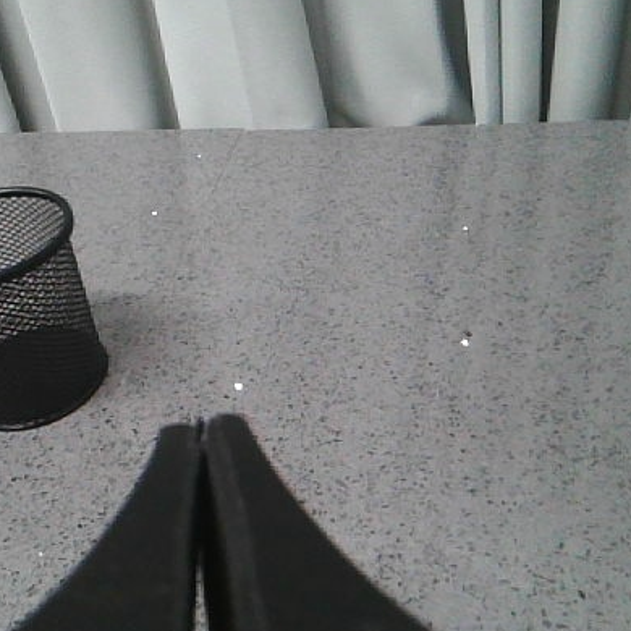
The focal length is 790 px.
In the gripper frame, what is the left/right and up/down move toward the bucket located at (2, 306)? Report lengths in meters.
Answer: Left by 0.090 meters, then down by 0.075 meters
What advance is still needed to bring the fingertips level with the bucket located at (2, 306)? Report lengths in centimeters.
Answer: 23.5 centimeters
